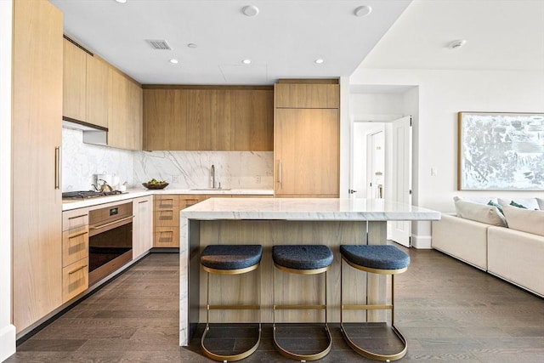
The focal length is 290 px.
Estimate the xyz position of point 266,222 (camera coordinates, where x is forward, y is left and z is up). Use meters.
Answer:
(2.14, 0.04, -0.30)

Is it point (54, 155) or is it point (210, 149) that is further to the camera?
point (210, 149)

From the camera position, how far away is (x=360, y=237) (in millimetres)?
2154

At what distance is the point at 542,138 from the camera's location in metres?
4.38

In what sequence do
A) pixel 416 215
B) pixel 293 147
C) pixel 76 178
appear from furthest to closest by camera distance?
pixel 293 147 > pixel 76 178 > pixel 416 215

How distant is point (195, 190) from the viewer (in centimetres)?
407

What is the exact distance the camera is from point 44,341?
1975 mm

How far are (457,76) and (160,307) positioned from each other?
16.2ft

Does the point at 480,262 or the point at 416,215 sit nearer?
the point at 416,215

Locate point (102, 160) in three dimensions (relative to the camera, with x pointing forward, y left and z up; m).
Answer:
(3.75, 2.19, 0.27)

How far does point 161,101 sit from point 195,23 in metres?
1.99

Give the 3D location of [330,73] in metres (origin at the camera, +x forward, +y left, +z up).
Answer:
(3.83, -0.77, 1.42)

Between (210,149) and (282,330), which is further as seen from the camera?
(210,149)

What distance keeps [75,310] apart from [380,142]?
618 centimetres

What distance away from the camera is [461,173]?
170 inches

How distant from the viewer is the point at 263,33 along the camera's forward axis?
274 cm

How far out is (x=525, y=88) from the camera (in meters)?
4.37

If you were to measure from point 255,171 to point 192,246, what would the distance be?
2.76 metres

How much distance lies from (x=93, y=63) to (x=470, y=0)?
3.73m

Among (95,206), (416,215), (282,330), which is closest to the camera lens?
(416,215)

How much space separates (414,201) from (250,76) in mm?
3044

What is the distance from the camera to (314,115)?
158 inches

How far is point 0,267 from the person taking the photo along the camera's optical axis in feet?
5.69
